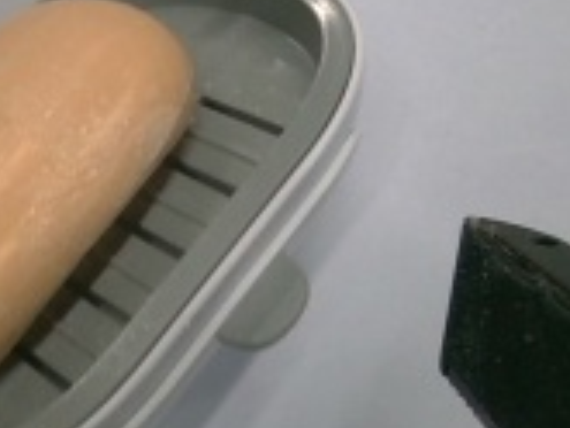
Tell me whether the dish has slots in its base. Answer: Yes, it has slots.
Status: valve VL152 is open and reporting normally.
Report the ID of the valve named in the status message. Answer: The valve ID is VL152.
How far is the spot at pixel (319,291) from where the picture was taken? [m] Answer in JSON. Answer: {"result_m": 0.196}
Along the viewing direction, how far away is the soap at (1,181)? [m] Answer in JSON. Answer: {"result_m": 0.147}
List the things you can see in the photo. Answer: Bar of soap, soap dish, black gripper finger, pale surface
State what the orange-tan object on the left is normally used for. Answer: It is a bar of soap, normally used for washing hands or the body.
